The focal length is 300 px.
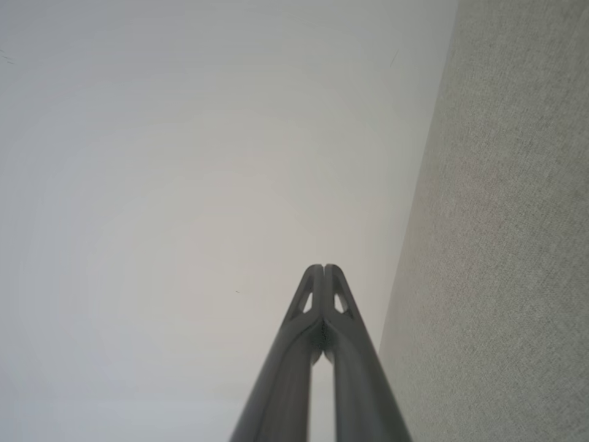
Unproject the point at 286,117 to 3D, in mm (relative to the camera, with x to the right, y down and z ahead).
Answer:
(-12, -172, 503)

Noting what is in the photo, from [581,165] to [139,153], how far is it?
0.560 meters

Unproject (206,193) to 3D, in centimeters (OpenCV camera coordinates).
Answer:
(-15.8, -5.0, 55.9)

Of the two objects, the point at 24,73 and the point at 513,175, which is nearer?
the point at 513,175

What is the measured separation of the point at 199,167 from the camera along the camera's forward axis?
537 mm

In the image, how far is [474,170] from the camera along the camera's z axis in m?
0.220

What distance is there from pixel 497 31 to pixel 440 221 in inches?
6.33

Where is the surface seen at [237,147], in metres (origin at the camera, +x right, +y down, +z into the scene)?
(-0.096, -0.125, 0.522)

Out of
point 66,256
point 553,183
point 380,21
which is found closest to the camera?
point 553,183

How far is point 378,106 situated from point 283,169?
197 millimetres

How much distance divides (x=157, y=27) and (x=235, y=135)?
18.2cm

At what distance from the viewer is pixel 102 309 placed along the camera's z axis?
670mm

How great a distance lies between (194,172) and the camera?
54.0 centimetres

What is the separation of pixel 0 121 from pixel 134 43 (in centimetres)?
24.7

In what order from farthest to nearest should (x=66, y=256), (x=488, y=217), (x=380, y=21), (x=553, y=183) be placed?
(x=66, y=256) > (x=380, y=21) > (x=488, y=217) > (x=553, y=183)

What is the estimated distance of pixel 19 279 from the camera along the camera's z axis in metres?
0.619

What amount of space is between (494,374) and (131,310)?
2.280ft

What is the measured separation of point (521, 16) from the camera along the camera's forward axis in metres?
0.168

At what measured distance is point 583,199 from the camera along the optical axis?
125mm

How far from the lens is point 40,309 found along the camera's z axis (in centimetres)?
65.6

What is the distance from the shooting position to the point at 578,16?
0.125m

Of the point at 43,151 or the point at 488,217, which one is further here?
the point at 43,151

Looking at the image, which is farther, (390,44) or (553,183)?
(390,44)
